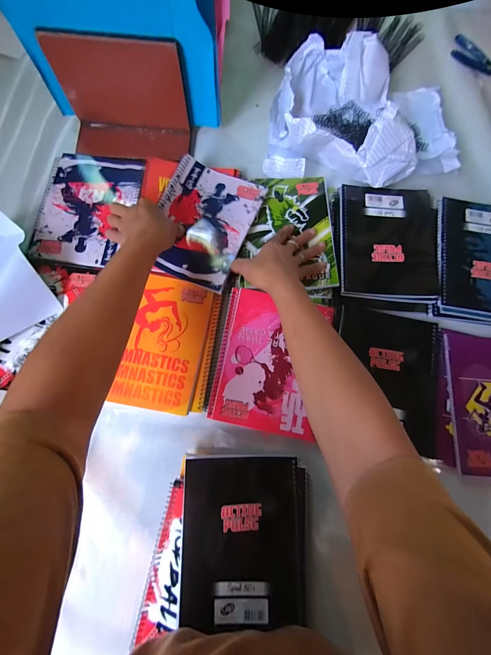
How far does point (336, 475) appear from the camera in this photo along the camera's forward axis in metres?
0.24

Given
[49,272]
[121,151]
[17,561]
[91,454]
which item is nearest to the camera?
[17,561]

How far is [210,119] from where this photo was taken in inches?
19.53

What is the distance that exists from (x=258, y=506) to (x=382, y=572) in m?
0.21

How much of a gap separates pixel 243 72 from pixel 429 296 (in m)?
0.56

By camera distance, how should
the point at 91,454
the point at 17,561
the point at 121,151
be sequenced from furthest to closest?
the point at 121,151 → the point at 91,454 → the point at 17,561

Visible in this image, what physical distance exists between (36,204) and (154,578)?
576mm

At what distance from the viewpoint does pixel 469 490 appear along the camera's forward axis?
403mm

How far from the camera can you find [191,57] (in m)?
0.41

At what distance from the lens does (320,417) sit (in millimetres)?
266

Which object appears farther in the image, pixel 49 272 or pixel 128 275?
pixel 49 272

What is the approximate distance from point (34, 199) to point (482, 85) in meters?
0.88

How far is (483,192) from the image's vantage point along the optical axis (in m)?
0.50

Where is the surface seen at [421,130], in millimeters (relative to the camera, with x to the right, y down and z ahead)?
(324, -364, 522)

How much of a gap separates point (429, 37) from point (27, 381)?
910mm

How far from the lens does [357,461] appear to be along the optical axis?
0.772 feet

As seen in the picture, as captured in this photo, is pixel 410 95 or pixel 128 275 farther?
pixel 410 95

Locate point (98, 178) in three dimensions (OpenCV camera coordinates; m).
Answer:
(-0.250, -0.253, 0.481)

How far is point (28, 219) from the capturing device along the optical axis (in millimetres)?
459

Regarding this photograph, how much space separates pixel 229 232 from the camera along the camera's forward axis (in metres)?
0.44

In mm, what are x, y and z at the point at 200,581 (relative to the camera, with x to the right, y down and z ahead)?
(-54, 301, 336)

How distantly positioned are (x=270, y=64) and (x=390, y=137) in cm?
31.5

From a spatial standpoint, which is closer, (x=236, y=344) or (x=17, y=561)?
(x=17, y=561)
